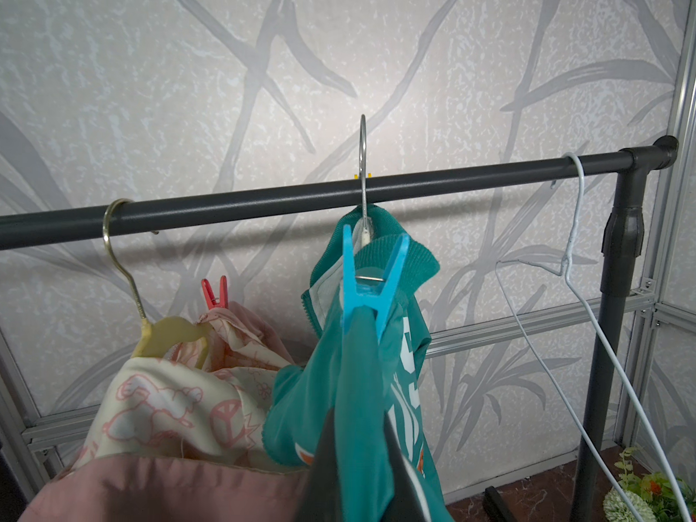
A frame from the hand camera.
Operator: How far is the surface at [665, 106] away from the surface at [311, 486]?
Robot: ~86.4 cm
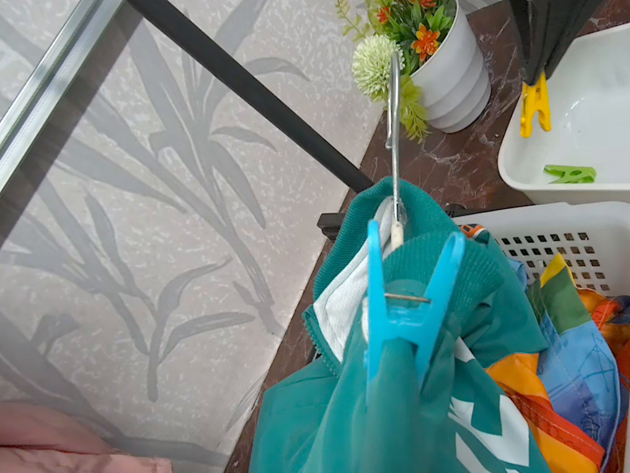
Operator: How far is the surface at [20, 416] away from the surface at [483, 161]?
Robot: ~54.8 cm
